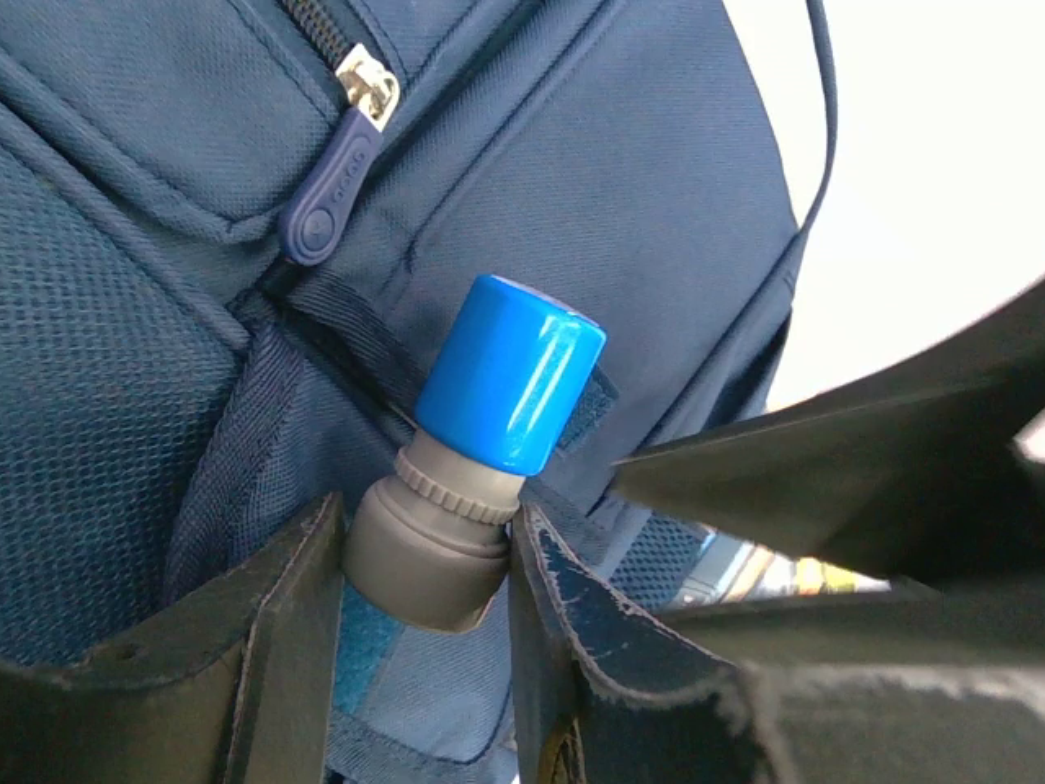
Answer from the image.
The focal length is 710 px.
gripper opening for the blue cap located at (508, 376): 27 millimetres
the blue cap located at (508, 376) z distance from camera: 125 millimetres
